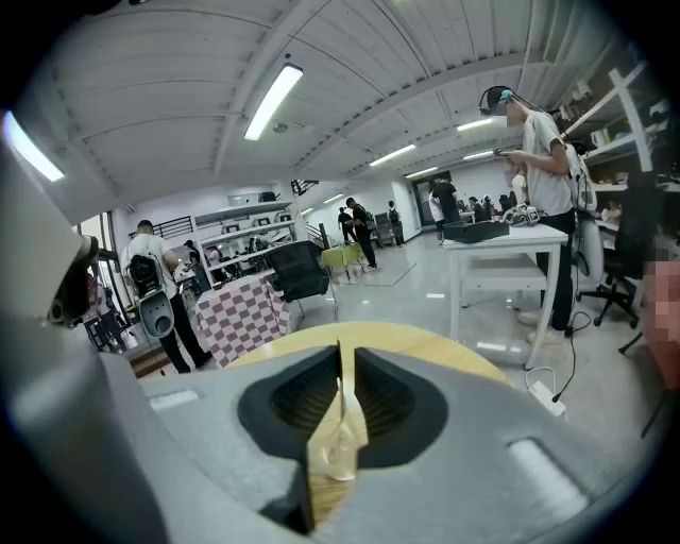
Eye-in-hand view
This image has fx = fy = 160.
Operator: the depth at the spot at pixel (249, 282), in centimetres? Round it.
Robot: 138 centimetres
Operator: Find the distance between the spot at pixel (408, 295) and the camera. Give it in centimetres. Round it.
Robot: 211 centimetres
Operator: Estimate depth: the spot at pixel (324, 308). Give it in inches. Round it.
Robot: 93 inches
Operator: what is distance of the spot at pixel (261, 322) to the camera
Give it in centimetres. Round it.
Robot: 141 centimetres
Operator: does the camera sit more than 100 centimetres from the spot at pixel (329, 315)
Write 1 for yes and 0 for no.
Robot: 1
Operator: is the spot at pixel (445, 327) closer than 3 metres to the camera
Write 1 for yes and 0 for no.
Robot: 1
